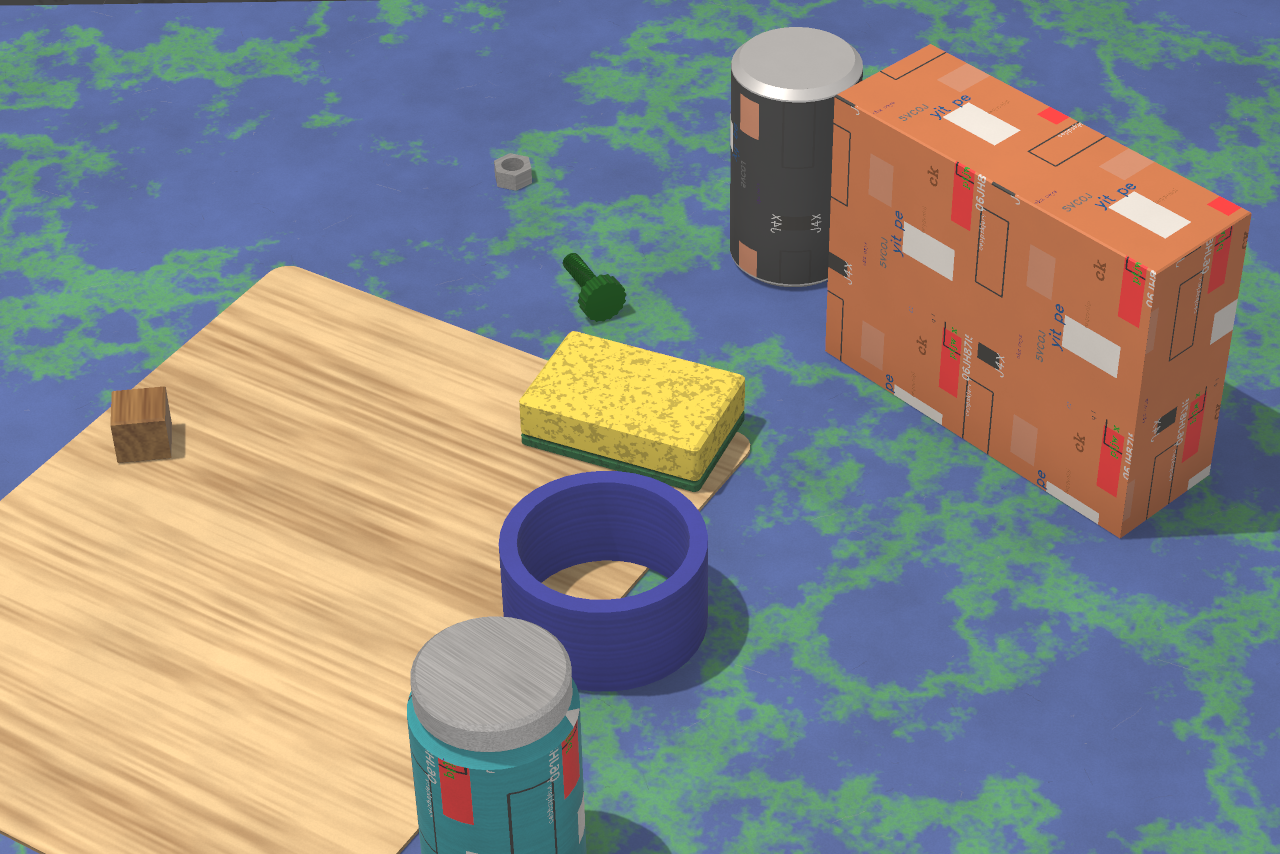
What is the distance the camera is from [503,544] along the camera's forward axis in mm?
1163

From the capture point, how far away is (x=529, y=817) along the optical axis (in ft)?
3.363

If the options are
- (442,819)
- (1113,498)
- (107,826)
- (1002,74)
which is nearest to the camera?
(442,819)

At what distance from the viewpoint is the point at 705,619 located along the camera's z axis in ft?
3.877

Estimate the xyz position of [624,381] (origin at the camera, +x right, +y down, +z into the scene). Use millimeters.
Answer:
(-7, -22, 1279)

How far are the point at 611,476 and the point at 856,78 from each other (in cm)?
26.0

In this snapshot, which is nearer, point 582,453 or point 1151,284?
point 1151,284

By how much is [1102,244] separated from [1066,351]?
68 millimetres

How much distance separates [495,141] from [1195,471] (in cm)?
45.6

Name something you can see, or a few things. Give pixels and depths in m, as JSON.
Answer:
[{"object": "nut", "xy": [513, 171], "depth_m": 1.452}, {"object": "jar", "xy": [496, 741], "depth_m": 0.997}]

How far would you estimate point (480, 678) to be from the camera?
1.012 meters

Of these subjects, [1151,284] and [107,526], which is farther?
[107,526]

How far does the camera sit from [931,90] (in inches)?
49.01

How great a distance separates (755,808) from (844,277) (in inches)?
12.05

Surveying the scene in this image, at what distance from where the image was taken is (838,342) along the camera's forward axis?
133.1cm

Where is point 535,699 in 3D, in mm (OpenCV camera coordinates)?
(-39, 103, 1003)

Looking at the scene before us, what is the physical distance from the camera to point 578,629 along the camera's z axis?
44.80 inches

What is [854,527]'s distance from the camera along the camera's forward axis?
1243 mm
